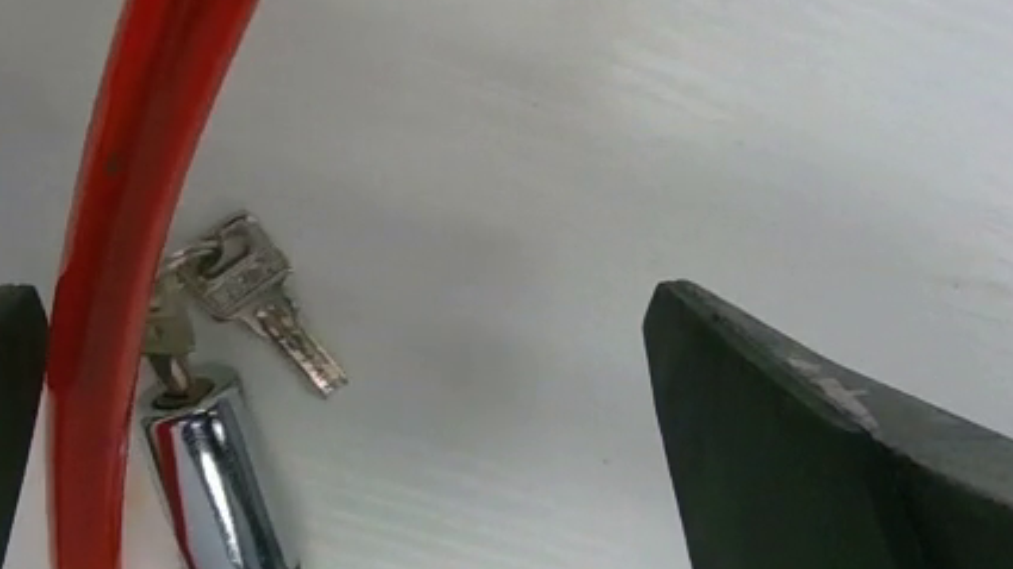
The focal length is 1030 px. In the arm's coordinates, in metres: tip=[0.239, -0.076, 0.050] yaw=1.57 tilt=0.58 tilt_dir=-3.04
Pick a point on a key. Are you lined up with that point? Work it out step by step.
Key: pixel (230, 267)
Spot straight below the gripper: (365, 205)
Offset right in the image ≈ -0.025 m
Offset up in the image ≈ -0.012 m
Image right, in the arm's axes = (cos(yaw), sin(yaw)) = (cos(1.57), sin(1.57)) = (0.001, 1.000)
Image up, in the arm's axes = (-sin(yaw), cos(yaw)) = (-1.000, 0.001)
Move = offset right × image right + offset up × image up = -0.025 × (0.001, 1.000) + (-0.012) × (-1.000, 0.001) = (0.012, -0.025) m
Target = tip + move = (0.239, -0.076) + (0.012, -0.025) = (0.251, -0.101) m
Distance to move = √(0.012² + (-0.025)²) = 0.028 m
Lined up (within 0.02 m)? 0.028 ≥ 0.02, so no
